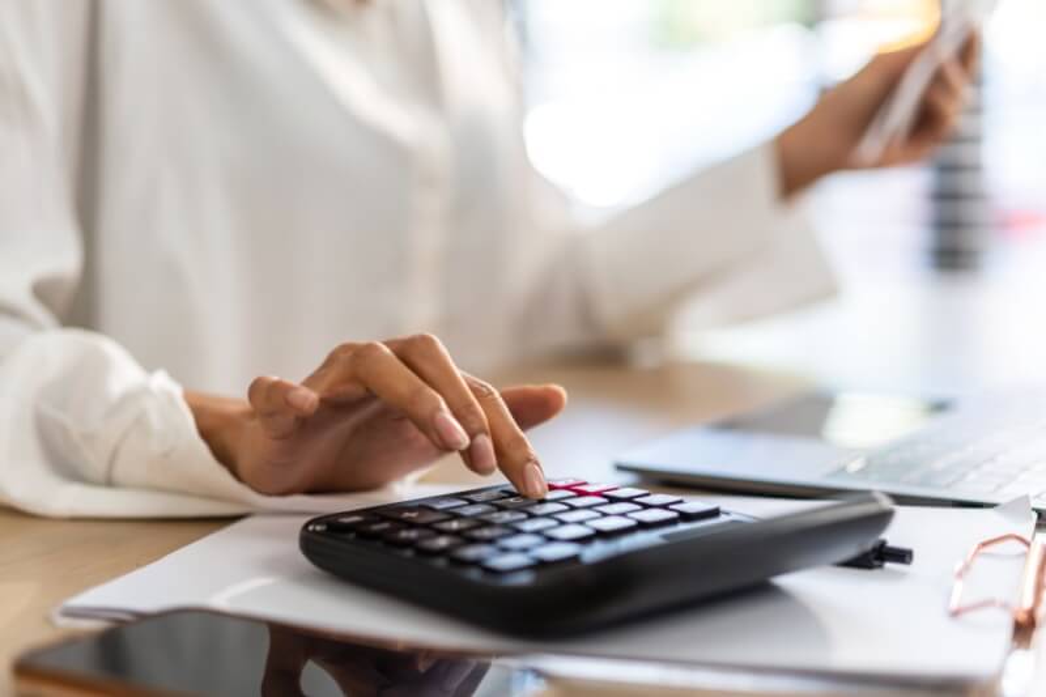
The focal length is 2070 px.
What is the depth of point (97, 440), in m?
0.870
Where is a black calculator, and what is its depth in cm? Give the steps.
Position in the image: (577, 552)
Opposite edges: (310, 557), (875, 542)
Size in pixels = √((875 − 310)² + (557 − 542)²) = 565 px
Actual size ≈ 17.5 cm
Depth = focal length × actual size / size in pixels = 2070 × 17.5 / 565 = 64.1 cm
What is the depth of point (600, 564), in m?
0.608
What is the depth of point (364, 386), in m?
0.777
